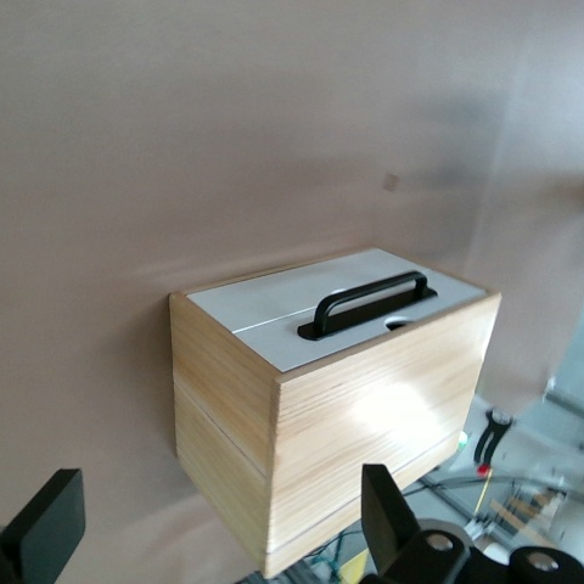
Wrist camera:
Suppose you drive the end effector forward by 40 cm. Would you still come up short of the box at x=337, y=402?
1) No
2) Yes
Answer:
1
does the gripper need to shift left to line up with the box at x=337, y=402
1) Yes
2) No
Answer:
2
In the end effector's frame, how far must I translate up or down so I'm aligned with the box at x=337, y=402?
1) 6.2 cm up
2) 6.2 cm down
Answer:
2
